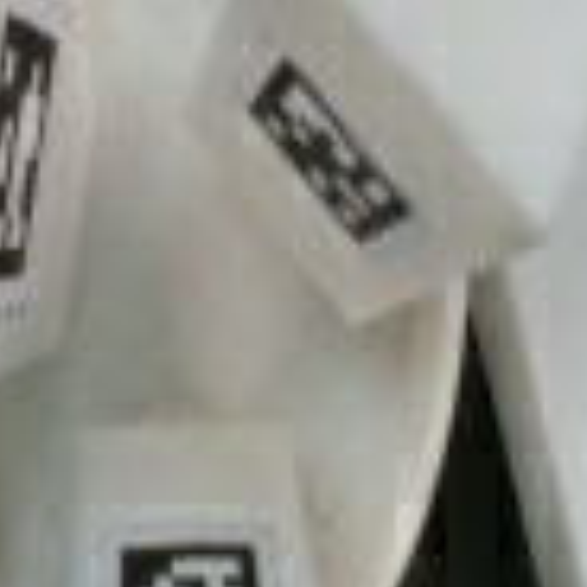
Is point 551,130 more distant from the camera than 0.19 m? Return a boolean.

False

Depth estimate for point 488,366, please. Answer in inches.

8 in

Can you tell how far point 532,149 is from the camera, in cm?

10 cm

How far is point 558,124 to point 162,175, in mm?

94 mm

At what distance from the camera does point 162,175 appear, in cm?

18 cm

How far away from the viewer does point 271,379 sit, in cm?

19 cm

